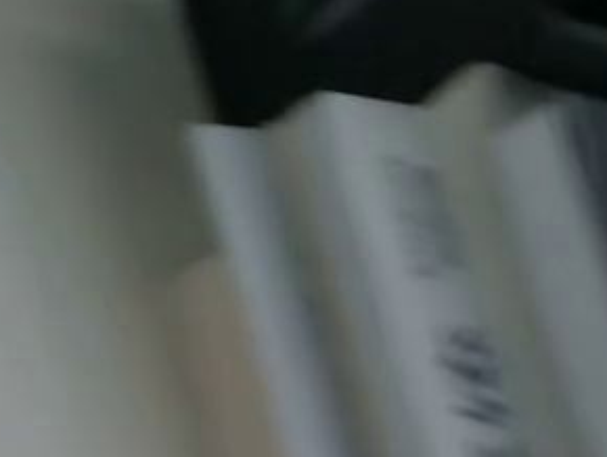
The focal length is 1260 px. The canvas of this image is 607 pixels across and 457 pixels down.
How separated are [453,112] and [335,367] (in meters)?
0.06

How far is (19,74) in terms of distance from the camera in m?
0.28

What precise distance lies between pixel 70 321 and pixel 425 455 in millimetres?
83

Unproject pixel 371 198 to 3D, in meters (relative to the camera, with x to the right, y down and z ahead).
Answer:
(0.013, -0.006, 0.237)

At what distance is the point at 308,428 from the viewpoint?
0.23 metres

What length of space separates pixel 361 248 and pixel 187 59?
10.8 centimetres

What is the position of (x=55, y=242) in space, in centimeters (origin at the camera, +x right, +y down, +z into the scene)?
(-5.3, 0.3, 26.9)

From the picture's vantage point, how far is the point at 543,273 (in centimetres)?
24.7

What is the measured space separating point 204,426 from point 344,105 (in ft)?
0.27

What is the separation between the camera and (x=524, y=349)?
0.815ft

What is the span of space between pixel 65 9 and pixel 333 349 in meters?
0.11

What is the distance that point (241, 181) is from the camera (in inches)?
9.56

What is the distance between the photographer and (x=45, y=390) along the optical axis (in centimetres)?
25.3

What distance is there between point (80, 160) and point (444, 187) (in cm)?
8.4

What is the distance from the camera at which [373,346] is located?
0.764 ft

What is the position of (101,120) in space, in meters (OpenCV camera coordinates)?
(-0.047, -0.025, 0.293)

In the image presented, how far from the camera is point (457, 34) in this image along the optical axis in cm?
25.9

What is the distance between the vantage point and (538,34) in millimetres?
249
